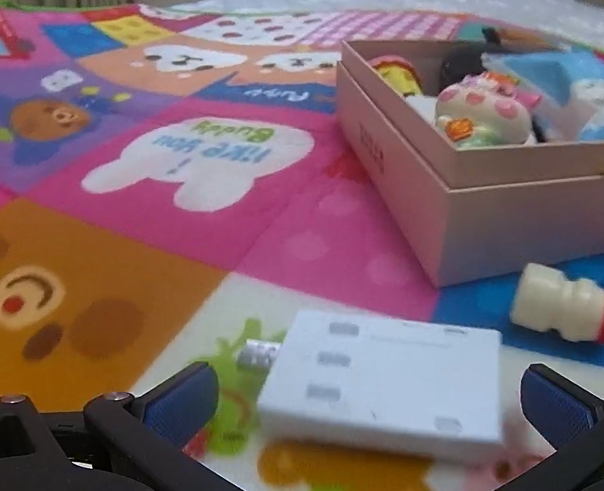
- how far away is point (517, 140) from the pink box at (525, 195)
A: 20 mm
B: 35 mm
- B
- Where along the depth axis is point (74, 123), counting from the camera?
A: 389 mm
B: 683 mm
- A
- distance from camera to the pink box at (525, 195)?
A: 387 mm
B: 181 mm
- B
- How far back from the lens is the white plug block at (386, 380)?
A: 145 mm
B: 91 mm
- A
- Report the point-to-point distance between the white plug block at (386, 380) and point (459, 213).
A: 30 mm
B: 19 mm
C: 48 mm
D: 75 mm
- D
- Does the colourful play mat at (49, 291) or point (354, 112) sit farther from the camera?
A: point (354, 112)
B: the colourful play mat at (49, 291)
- A
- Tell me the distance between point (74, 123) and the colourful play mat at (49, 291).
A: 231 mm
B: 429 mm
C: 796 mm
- A
